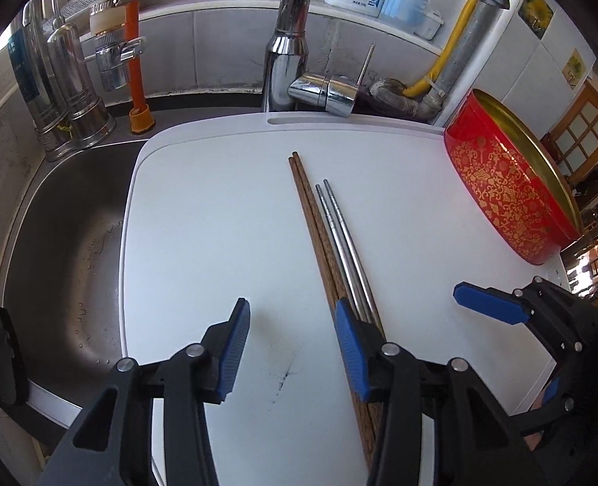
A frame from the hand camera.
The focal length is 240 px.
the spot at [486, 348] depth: 14.2 centimetres
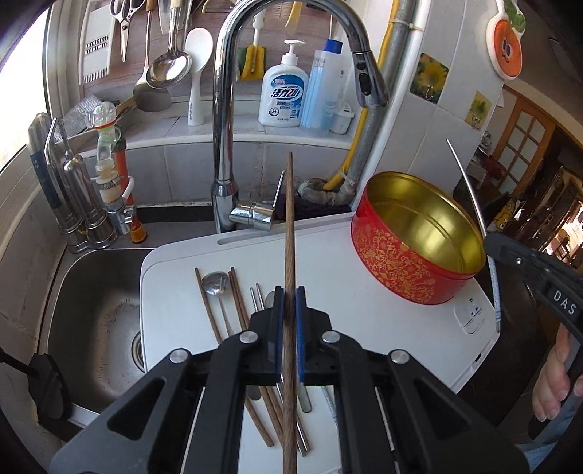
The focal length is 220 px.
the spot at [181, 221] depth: 41.7 centimetres
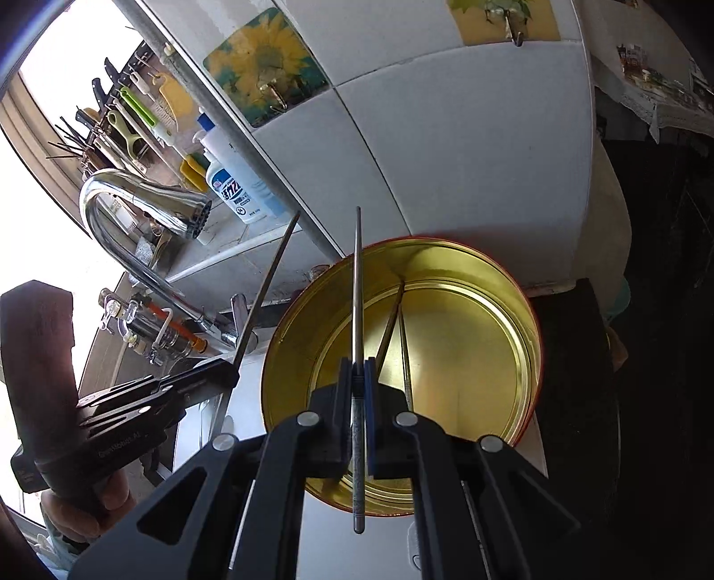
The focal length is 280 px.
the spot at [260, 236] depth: 41.0 centimetres
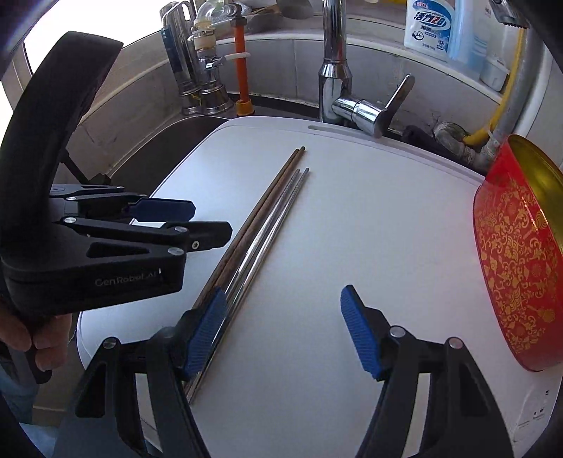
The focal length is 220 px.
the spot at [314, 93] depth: 36.1 centimetres
